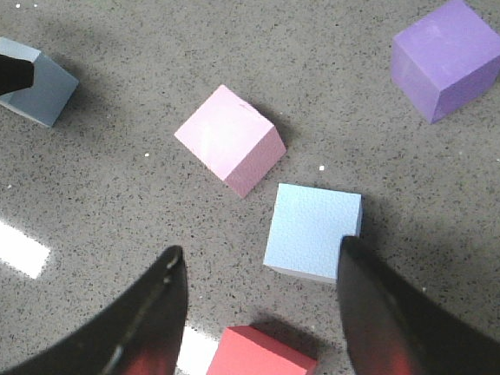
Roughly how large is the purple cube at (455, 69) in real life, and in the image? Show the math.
Physical span ≈ 7.9 cm
Edge pixels: (423, 18), (473, 97)
Apparent span = √((473 − 423)² + (97 − 18)²) = 93 px
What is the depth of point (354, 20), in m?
0.42
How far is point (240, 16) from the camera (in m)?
0.45
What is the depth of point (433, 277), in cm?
32.5
